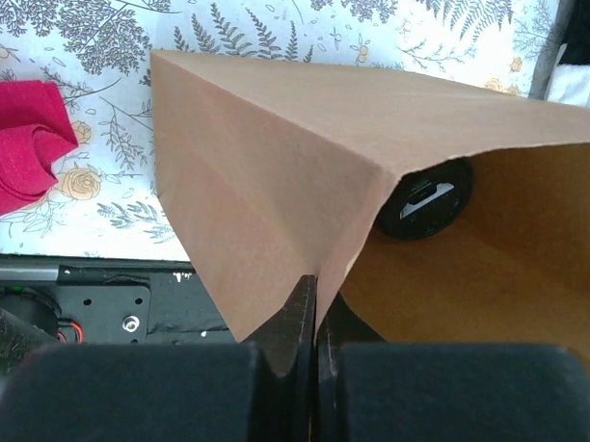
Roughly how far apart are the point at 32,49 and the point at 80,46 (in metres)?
0.03

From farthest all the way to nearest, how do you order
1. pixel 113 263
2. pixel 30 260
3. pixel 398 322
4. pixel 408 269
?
pixel 113 263 > pixel 30 260 > pixel 408 269 > pixel 398 322

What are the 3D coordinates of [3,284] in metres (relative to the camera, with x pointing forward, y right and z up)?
(0.327, -0.220, -0.048)

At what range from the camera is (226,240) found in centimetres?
20.1

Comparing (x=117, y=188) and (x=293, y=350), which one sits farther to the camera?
(x=117, y=188)

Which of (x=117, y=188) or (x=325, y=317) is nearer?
(x=325, y=317)

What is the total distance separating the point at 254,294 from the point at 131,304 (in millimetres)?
248

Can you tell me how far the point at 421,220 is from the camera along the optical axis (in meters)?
0.33

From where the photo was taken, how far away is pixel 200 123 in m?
0.22

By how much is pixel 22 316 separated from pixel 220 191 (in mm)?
194

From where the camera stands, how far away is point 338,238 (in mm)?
115

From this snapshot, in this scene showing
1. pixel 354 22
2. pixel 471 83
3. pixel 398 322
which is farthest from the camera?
pixel 471 83

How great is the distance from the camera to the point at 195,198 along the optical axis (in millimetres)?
244

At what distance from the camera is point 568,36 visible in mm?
507

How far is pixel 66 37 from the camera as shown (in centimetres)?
31.5

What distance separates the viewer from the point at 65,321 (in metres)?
0.36

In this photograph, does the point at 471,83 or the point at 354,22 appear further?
the point at 471,83

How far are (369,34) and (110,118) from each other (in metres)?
0.26

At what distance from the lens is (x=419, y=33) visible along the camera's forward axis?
0.44 metres

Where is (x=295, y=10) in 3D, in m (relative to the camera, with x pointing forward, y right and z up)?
(0.378, 0.001, 0.192)

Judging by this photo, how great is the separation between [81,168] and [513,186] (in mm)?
344

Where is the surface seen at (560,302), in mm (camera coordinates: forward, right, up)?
(270, 183, -56)

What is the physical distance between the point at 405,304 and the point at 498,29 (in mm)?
403
